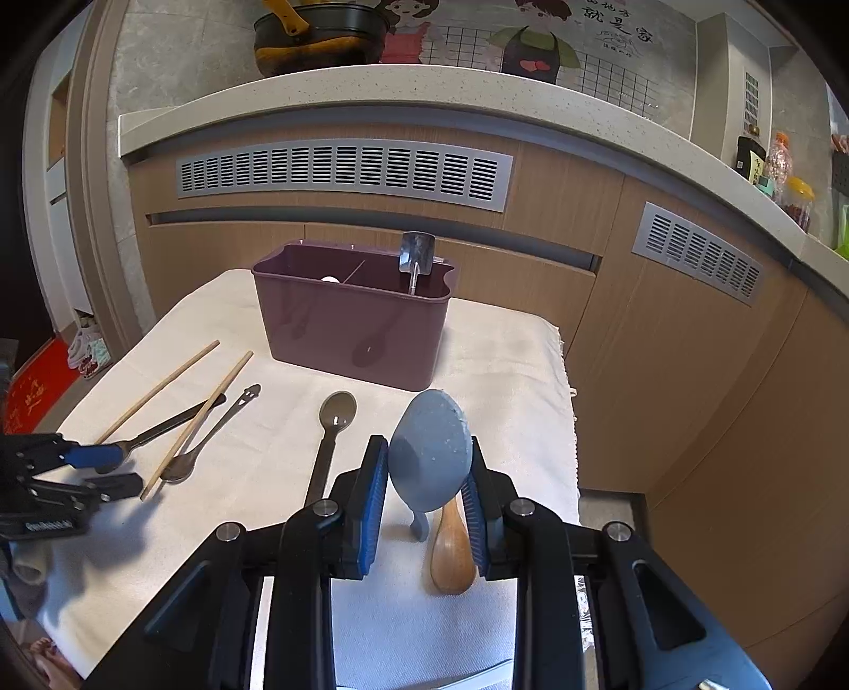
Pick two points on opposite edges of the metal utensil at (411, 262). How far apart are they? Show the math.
Physical span ≈ 3.3 cm
Edge pixels: (399, 261), (432, 265)
Apparent span = √((432 − 399)² + (265 − 261)²) = 33 px
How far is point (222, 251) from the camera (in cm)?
49.6
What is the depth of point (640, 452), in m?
0.581
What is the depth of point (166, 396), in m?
0.262
